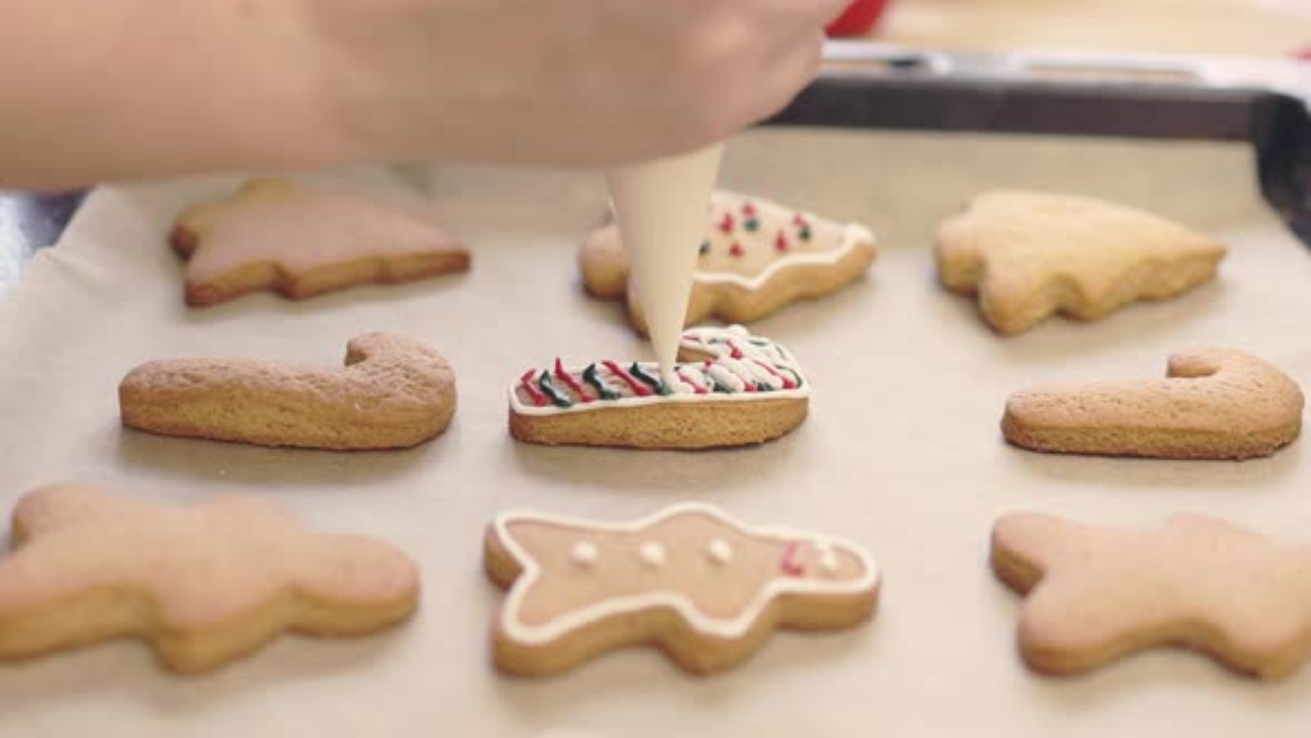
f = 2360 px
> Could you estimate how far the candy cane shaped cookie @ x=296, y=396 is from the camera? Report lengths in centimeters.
63.3 centimeters.
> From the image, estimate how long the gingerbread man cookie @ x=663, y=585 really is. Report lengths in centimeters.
9.2 centimeters.
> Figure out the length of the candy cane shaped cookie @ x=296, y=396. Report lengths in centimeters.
9.0 centimeters.
